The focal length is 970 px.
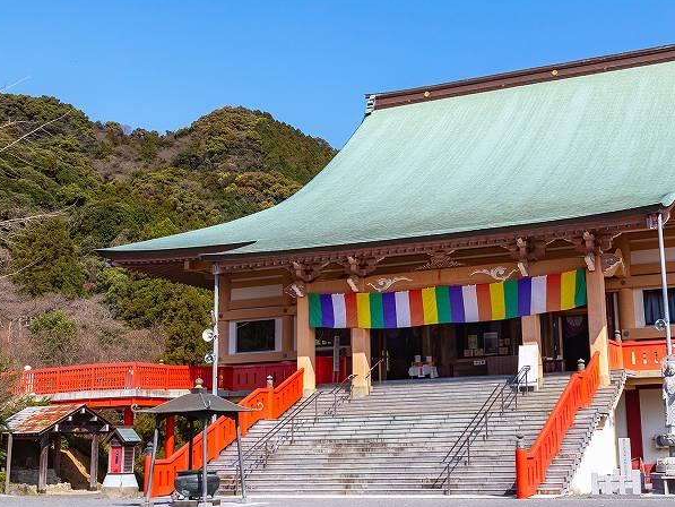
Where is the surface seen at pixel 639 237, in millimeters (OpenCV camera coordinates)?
(7356, -392, 23232)

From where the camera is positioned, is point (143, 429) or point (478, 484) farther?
point (143, 429)

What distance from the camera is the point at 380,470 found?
1854cm

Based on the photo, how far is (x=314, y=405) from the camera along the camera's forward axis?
22941 millimetres

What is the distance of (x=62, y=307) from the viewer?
147ft

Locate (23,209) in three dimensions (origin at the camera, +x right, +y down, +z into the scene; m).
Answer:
(-16.73, -2.37, 53.46)

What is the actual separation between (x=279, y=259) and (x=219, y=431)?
4796 mm

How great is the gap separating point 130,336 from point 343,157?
17.1 metres

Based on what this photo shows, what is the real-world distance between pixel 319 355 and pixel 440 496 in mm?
10792

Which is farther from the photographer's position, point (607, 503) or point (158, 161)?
point (158, 161)

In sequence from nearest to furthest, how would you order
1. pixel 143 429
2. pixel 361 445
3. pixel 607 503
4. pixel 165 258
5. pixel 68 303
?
1. pixel 607 503
2. pixel 361 445
3. pixel 165 258
4. pixel 143 429
5. pixel 68 303

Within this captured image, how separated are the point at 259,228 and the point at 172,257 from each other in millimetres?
2940

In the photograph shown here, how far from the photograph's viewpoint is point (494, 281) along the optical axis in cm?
2242

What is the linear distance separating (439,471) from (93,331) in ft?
94.2

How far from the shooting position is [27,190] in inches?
2216

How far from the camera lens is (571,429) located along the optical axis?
59.3ft

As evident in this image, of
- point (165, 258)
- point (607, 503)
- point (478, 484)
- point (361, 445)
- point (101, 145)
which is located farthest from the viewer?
point (101, 145)

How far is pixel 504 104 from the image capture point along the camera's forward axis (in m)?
31.2

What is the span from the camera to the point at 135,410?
24960 mm

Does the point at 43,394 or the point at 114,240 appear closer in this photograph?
the point at 43,394

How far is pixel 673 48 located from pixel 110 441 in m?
20.1

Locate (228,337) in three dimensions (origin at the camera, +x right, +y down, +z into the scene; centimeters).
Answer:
(-309, 241, 2840)

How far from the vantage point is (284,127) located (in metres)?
79.0
